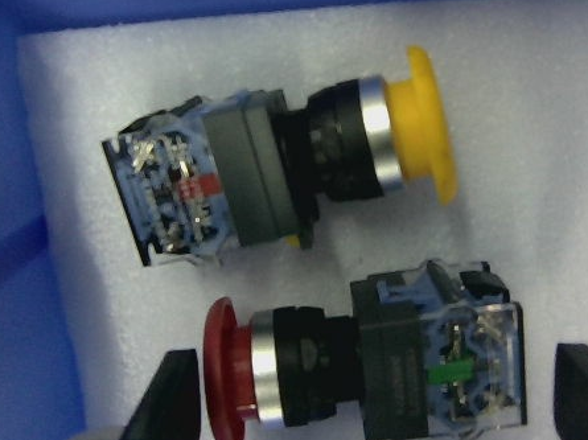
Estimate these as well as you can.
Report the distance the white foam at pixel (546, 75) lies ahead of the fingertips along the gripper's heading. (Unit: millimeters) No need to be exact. The white foam is 16 millimetres ahead.
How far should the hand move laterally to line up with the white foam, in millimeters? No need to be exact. That's 48 millimetres right.
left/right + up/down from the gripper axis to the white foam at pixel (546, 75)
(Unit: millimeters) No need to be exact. It's 48 millimetres right and 75 millimetres up.
